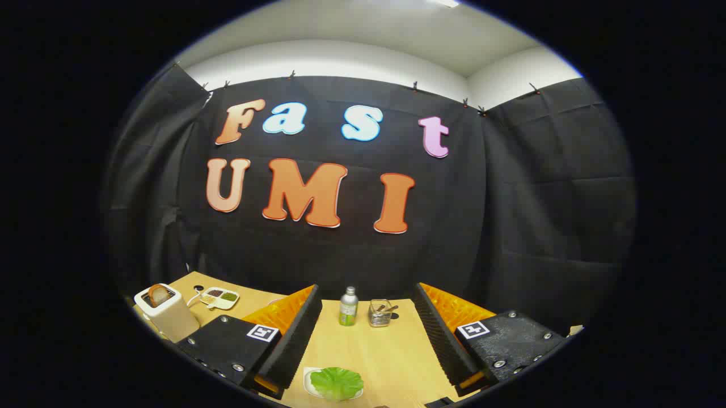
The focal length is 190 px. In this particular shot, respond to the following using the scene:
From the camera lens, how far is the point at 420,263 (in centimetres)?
82.8

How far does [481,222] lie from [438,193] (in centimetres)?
32.3

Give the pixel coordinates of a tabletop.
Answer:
(385, 351)

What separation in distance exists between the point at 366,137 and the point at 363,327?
35.73 inches

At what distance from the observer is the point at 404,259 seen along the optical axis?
822mm

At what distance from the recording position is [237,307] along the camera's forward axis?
48.3 cm

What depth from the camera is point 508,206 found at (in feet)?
2.365

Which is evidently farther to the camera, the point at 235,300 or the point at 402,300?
the point at 402,300

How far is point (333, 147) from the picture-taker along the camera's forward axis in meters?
0.786

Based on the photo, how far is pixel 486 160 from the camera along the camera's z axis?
2.882ft

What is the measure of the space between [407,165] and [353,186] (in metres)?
0.274

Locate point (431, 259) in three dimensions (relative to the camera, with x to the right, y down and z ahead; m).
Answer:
(0.307, 0.266, 0.830)

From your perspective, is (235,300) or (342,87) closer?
(235,300)

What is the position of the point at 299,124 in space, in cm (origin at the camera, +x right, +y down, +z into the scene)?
(-33.5, -48.8, 77.1)

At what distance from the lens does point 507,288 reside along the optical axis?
2.013ft

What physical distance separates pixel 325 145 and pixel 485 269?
3.465ft

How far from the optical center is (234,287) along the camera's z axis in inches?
24.91
